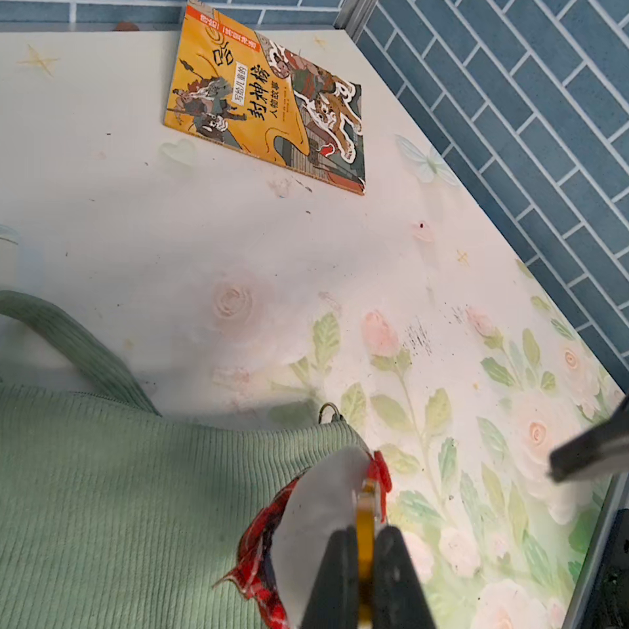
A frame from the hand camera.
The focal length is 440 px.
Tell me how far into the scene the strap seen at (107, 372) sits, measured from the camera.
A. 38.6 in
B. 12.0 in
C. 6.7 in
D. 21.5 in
B.
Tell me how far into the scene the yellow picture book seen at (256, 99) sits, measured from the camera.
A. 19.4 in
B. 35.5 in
A.
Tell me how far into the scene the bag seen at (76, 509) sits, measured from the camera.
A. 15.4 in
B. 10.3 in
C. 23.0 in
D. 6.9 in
B.
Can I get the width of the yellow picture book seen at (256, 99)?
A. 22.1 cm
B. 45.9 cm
A.
